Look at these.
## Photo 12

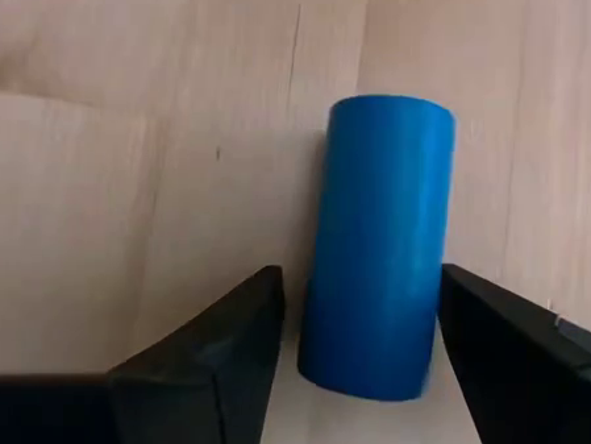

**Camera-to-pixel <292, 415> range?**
Approximately 10.1 cm

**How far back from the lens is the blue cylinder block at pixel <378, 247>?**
Approximately 8.1 cm

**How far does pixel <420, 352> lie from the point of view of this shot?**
Approximately 8.3 cm

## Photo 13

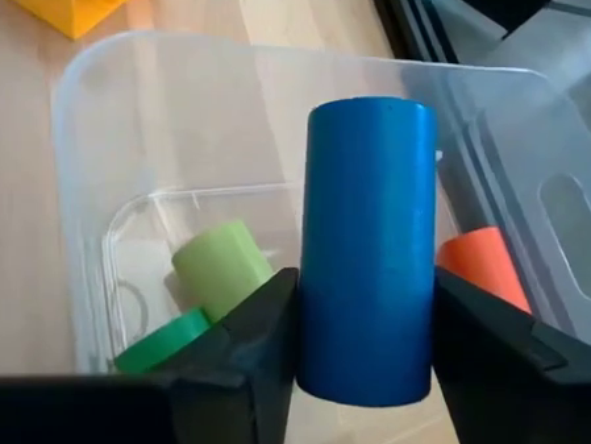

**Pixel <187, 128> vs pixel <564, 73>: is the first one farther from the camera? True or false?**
False

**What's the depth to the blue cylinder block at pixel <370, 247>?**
Approximately 8.5 cm

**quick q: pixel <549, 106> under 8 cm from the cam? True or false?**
False

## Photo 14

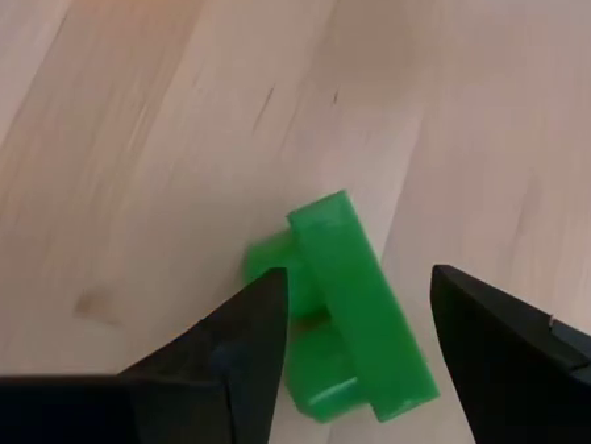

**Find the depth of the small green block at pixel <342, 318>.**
Approximately 11.6 cm

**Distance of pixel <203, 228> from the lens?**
Approximately 15.1 cm

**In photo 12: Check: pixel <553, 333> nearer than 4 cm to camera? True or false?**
False

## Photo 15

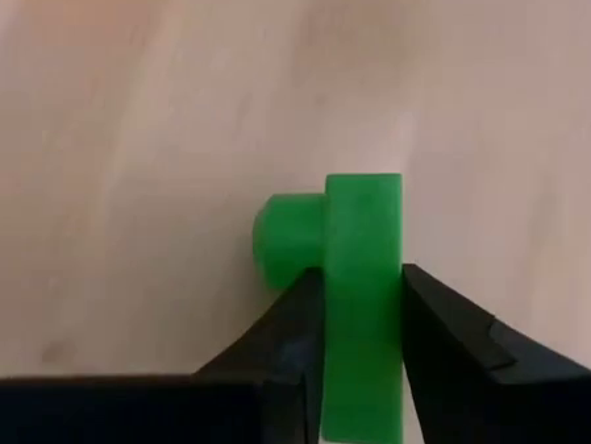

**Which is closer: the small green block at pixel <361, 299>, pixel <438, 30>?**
The small green block at pixel <361, 299>

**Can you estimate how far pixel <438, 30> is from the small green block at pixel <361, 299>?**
Approximately 10.4 cm

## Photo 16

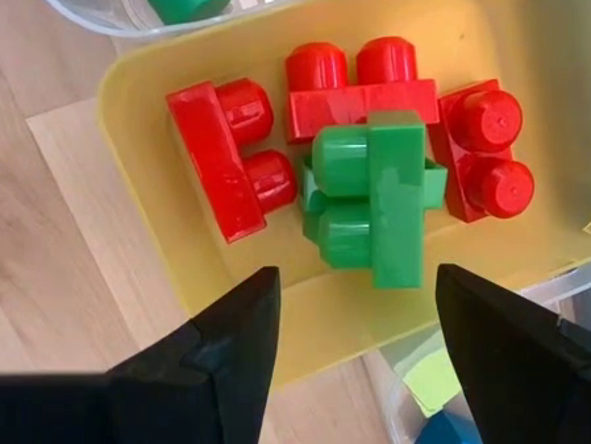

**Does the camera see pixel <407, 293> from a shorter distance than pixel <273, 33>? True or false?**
False

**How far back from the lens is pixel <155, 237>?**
Approximately 14.2 cm

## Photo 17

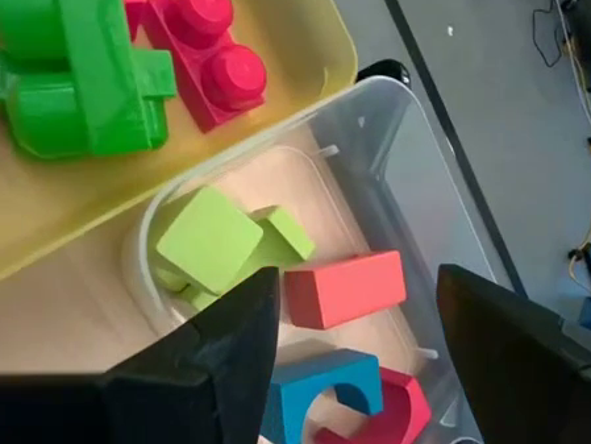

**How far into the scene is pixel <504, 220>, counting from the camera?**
Approximately 182.1 cm

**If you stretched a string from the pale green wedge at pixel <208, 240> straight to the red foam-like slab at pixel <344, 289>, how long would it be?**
Approximately 8.8 cm

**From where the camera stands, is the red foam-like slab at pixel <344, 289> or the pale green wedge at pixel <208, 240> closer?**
The pale green wedge

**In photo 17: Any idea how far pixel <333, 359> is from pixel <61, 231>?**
Approximately 14.3 cm

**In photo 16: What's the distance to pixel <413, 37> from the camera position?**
Approximately 20.2 cm

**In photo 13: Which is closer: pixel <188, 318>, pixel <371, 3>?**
Pixel <188, 318>

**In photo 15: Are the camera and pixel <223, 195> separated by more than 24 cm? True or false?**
False

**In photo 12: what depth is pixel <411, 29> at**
Approximately 10.9 cm

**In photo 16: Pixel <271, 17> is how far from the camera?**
Approximately 13.9 cm

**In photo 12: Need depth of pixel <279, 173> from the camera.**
Approximately 10.5 cm

